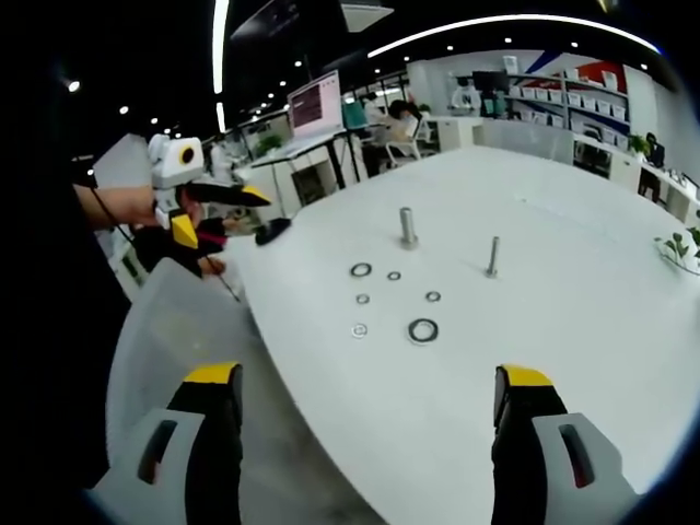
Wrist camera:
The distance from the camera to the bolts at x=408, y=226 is 14.0 inches.
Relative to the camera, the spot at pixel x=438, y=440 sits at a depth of 5.8 inches.
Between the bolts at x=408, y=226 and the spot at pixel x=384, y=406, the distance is 10.3 inches.
